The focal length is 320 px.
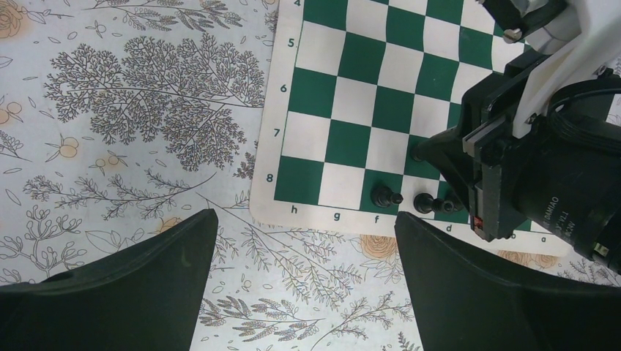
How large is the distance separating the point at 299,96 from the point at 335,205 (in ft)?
0.32

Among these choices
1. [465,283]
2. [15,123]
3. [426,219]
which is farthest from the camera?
[426,219]

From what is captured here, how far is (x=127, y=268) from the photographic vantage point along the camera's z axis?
0.08m

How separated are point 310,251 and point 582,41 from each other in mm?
215

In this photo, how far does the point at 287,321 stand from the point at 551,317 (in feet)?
0.78

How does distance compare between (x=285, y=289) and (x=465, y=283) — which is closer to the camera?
(x=465, y=283)

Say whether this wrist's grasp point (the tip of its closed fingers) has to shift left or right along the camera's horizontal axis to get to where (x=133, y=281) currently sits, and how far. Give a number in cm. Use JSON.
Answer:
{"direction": "left", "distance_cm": 4.3}

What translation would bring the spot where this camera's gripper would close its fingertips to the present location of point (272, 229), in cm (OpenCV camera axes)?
(-3.0, 2.3, 11.1)

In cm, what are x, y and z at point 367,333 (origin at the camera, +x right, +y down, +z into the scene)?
(5.0, 13.8, 28.0)

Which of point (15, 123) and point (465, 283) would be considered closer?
point (465, 283)

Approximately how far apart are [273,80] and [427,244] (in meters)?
0.19

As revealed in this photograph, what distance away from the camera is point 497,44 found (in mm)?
302

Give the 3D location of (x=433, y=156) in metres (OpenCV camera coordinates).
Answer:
(0.096, -0.017, 0.249)

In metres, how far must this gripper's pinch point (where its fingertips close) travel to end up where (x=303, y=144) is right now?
0.12

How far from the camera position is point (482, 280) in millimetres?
76

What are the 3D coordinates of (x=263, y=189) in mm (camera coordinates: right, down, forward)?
(-40, 9, 256)

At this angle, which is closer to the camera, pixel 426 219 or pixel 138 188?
pixel 138 188

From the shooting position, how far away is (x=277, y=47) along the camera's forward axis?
256 millimetres

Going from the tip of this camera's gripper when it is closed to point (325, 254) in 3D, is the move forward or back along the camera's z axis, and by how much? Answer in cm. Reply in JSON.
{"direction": "forward", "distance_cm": 12.1}

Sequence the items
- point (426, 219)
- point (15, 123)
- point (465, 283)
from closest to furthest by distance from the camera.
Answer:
point (465, 283)
point (15, 123)
point (426, 219)

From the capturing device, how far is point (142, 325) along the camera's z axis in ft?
0.27

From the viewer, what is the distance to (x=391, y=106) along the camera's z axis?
0.28 meters

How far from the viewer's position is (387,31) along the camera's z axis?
276 millimetres

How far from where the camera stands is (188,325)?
0.378 ft

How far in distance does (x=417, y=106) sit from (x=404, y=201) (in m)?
0.09

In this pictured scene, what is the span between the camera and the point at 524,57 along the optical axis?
0.16 m

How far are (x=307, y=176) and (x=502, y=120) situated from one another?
0.15 m
